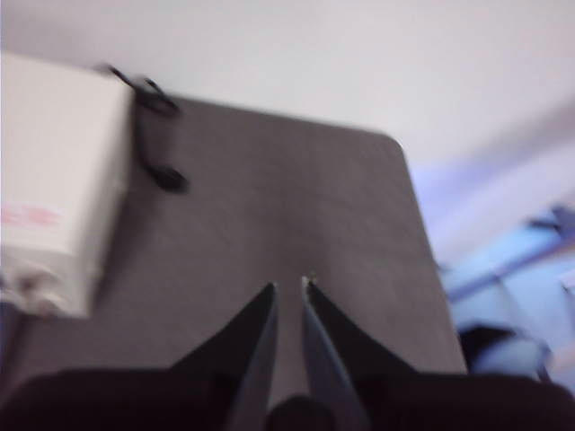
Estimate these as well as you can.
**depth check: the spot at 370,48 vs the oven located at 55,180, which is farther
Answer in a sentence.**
The spot at 370,48 is further away.

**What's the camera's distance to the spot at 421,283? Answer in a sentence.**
The spot at 421,283 sits about 68.1 cm away.

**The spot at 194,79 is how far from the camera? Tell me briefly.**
Around 68.2 cm.

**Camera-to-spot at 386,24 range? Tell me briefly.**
62.5 cm.

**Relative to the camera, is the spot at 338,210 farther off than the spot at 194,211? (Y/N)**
Y

